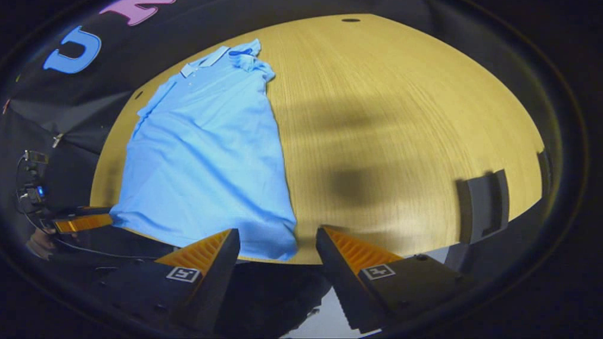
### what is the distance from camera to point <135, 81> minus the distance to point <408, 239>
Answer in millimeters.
351 mm behind.

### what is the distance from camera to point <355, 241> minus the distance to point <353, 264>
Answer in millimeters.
31 mm behind.

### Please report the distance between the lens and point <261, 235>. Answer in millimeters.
Estimated at 180 mm.

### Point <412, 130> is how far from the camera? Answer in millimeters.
About 190 mm.

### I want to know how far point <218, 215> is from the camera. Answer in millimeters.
Point <218, 215> sits about 202 mm away.

